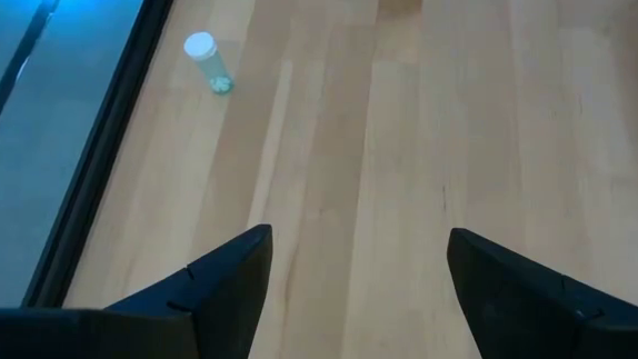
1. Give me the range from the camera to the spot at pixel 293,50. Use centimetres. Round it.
39
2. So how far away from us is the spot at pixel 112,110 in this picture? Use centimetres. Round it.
36
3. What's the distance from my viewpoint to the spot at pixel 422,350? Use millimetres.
270
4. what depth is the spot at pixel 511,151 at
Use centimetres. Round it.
32
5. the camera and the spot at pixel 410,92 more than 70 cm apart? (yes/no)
No
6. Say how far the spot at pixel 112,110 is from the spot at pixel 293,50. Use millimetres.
193
